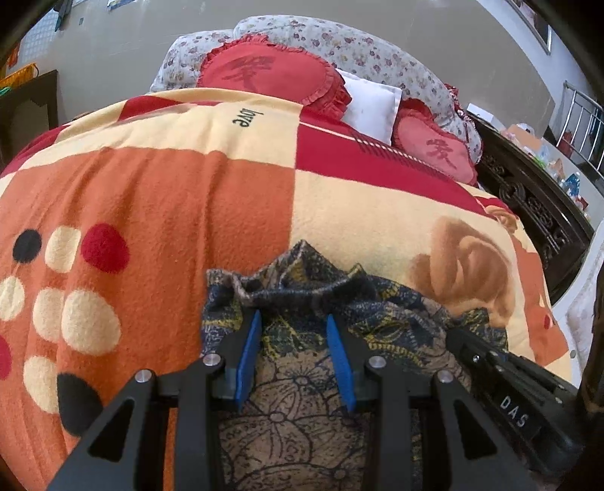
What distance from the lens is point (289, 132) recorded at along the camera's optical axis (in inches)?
8.10

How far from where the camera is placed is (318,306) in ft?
0.359

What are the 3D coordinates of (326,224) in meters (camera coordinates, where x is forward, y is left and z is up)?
(0.137, -0.020, 0.020)

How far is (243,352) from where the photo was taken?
0.082m

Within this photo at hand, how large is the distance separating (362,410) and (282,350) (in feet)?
0.150

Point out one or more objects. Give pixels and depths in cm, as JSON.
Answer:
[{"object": "checked orange-and-cream fleece blanket", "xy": [181, 196], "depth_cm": 12.4}, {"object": "dark paisley fabric garment", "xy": [298, 393], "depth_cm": 8.8}]

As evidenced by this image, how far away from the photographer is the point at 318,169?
0.169 meters

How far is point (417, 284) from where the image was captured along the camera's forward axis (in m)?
0.136

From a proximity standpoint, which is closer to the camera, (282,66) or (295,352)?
(295,352)

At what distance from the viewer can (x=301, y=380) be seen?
91mm

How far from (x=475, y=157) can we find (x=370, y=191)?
1.067m

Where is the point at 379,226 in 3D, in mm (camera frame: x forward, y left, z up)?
(146, -58, 21)

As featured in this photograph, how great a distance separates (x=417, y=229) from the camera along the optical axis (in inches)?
5.98

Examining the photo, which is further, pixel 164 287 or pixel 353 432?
pixel 164 287

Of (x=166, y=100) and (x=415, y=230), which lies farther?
(x=166, y=100)

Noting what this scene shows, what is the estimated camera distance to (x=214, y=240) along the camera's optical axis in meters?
0.117

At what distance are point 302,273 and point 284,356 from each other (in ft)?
0.139

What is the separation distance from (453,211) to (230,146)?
0.210 metres
